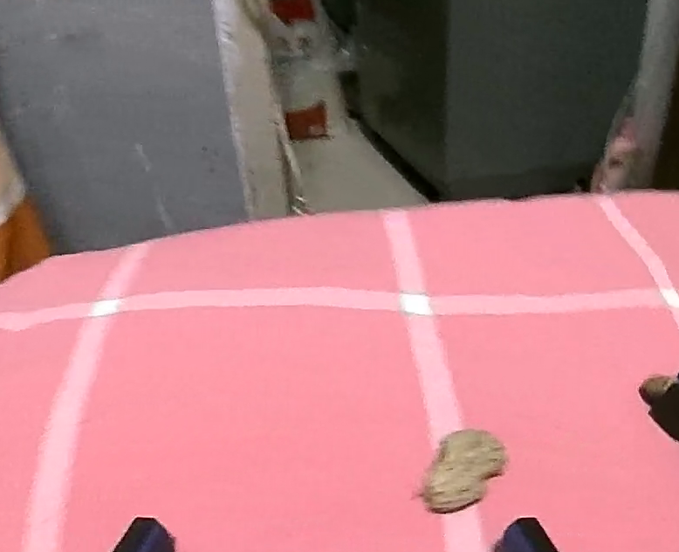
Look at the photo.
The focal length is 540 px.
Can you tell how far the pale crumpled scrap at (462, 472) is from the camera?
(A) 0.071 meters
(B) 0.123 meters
B
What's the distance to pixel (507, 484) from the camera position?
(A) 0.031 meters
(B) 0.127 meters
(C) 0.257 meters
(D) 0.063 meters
B
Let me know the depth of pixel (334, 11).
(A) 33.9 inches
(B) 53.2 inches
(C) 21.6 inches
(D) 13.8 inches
B
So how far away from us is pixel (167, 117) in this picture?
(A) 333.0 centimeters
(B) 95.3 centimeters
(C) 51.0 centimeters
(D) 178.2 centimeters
C
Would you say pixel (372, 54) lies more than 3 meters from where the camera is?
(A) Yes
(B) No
B
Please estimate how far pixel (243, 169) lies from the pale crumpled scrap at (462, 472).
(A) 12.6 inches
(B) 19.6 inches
B
